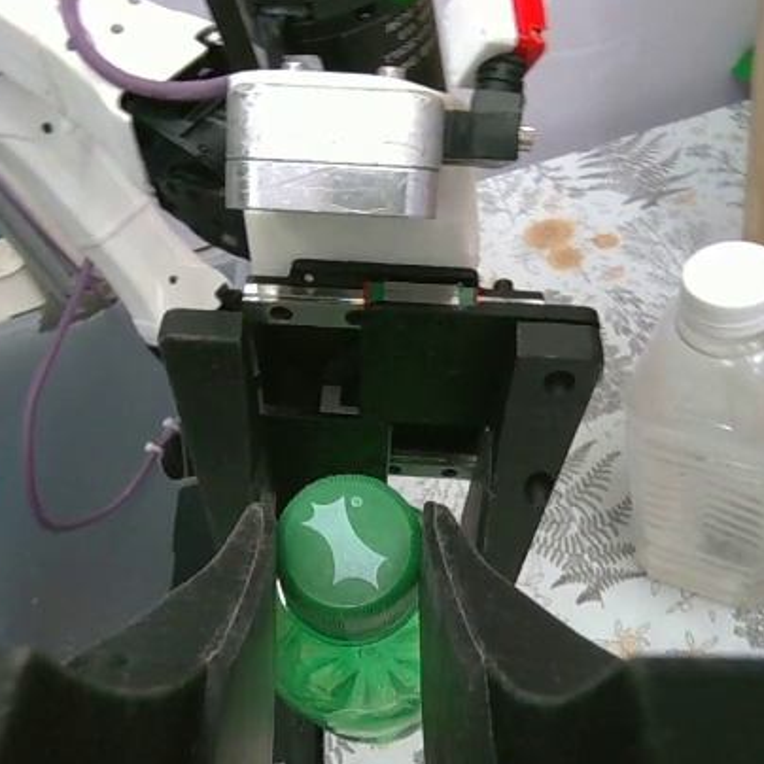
Tell me how much farther the gripper must advance to line up with the opaque white bottle @ (727, 386).
A. 29 mm
B. 132 mm
C. 62 mm
Answer: B. 132 mm
Does the opaque white bottle @ (727, 386) lie left or right of the jaws?
A. right
B. left
Answer: A. right
Please estimate the fingertips' distance from the green bottle @ (348, 662).
A. 58 mm
B. 39 mm
Answer: B. 39 mm
